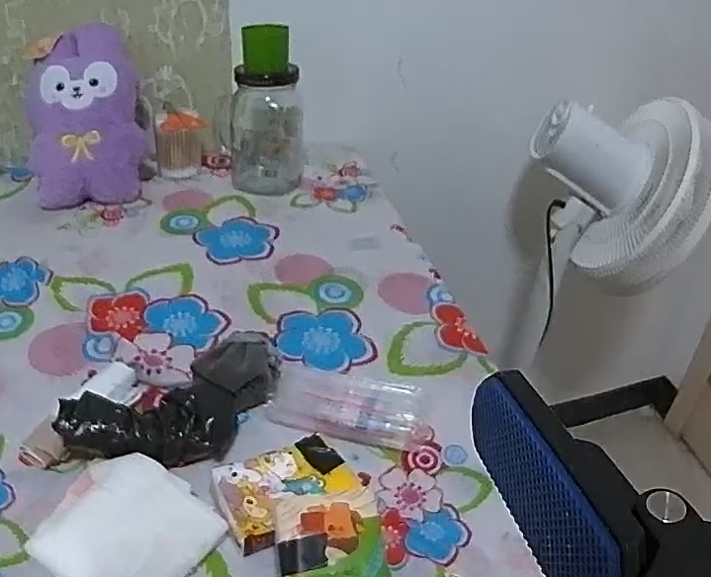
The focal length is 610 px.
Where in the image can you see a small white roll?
(113, 382)

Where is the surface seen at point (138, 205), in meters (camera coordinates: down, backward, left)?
(-0.092, -0.647, 0.241)

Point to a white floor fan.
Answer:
(637, 198)

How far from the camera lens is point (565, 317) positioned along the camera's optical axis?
116.5cm

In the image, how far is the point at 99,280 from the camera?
1.710 feet

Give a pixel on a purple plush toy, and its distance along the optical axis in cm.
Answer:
(83, 119), 60.5 cm

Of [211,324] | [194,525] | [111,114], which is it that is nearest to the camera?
[194,525]

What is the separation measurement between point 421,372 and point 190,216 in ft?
1.055

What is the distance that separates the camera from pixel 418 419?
0.410 meters

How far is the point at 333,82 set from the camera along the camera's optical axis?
782mm

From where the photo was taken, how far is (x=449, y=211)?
94.6 centimetres

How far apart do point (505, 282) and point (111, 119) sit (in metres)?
0.715

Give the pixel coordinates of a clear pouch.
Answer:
(350, 410)

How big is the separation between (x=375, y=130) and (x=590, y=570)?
803 millimetres

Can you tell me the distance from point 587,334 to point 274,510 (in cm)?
104.2

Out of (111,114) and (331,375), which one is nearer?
(331,375)

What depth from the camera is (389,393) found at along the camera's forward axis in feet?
1.323

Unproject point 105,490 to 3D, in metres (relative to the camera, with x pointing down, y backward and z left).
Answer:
(0.111, -0.292, 0.126)

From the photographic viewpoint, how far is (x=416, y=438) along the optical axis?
0.396 metres

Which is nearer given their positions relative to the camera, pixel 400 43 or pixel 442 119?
pixel 400 43

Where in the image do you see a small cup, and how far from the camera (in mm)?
(179, 143), 688 mm

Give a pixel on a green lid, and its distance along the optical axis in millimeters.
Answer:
(265, 50), 608 millimeters

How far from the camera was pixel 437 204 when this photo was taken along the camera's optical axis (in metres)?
0.930
